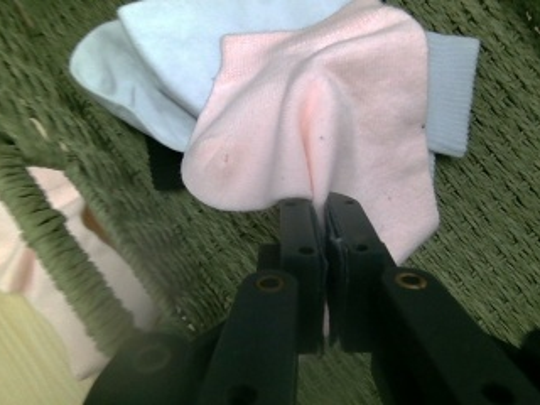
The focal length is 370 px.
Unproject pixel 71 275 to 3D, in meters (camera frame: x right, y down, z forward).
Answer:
(-0.062, 0.023, 0.118)

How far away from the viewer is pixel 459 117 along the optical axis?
199 mm

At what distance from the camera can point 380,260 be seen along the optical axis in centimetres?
7.9

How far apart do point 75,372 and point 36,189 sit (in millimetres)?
149

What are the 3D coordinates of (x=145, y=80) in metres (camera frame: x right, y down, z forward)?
(-0.069, -0.069, 0.208)

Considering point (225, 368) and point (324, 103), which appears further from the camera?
point (324, 103)

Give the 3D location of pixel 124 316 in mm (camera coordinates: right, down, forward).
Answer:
(-48, 38, 123)

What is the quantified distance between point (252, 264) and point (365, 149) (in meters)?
0.107

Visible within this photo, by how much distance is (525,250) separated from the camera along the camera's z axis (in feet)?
0.681

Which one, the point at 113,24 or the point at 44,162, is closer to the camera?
the point at 44,162

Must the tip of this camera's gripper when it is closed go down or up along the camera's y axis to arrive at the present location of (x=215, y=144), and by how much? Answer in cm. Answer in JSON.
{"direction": "up", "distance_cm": 2.9}

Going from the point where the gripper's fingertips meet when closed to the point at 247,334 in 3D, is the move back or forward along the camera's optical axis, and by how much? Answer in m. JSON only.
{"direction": "back", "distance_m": 0.054}

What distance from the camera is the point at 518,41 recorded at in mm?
207

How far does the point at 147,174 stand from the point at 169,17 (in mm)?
91

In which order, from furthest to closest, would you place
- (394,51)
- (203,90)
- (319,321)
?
(203,90) > (394,51) > (319,321)

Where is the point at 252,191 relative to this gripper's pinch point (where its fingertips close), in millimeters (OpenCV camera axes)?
(-20, -11, 31)

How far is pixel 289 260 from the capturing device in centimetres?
8.0

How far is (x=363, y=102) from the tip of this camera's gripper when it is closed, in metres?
0.063

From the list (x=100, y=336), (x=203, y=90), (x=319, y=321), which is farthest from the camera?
(x=203, y=90)

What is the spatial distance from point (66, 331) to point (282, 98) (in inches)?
7.33

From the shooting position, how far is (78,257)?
12.4 centimetres

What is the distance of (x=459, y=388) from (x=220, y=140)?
0.120 m

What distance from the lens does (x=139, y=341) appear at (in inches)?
2.41

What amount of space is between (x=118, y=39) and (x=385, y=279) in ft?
0.654

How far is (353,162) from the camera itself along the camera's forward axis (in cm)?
14.4

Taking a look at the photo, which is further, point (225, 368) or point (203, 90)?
point (203, 90)

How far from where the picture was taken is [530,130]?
0.207m
